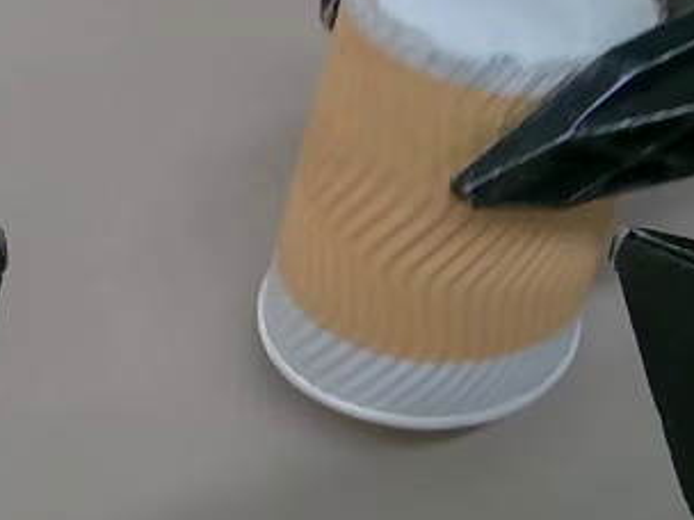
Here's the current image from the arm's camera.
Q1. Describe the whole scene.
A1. A cup with a ribbed tan band sits upside down, with its wide white rim toward the bottom of the view. Black gripper fingers reach in from the right, with one overlapping the cup's side. The surface around it is plain and greyish.

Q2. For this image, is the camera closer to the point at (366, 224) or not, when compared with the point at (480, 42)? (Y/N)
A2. N.

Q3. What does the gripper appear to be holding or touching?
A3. A ribbed tan and white cup

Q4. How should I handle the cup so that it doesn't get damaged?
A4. Hold it gently around its ribbed side and avoid squeezing hard, since it looks like a thin-walled cup that could crush.

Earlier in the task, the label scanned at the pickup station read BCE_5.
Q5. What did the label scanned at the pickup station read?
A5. The label read BCE_5.

